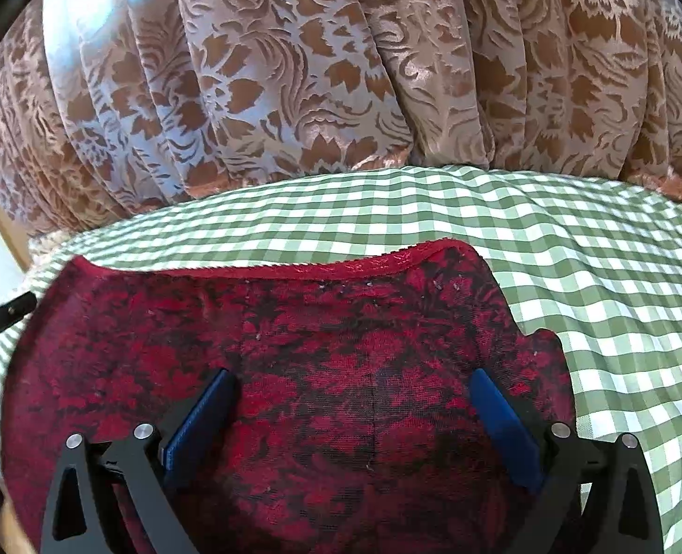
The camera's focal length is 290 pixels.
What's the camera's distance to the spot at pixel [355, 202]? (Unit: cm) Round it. Around 29 cm.
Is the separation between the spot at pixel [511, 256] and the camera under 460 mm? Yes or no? yes
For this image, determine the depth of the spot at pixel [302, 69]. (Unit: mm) The camera is 297 mm from the spot at pixel [302, 69].
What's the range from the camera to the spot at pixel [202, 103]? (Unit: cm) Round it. It's about 36 cm away.
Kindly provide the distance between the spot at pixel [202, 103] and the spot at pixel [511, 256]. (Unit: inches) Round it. Roughly 18 in in a straight line.
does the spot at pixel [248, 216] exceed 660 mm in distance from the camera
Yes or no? no
